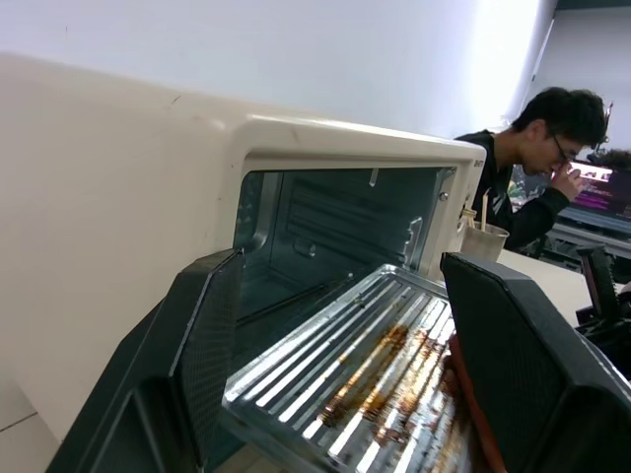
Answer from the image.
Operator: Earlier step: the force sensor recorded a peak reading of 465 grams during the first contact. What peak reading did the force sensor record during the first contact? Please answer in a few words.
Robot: 465 grams
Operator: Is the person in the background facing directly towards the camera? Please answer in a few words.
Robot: No, he is seen side-on.
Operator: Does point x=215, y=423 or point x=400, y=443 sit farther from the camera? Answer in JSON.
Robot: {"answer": "point x=400, y=443"}
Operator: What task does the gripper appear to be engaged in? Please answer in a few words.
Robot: Handling a metal oven tray
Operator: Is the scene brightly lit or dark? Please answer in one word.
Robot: Bright
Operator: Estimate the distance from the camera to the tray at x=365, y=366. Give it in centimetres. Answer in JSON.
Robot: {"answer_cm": 24.0}
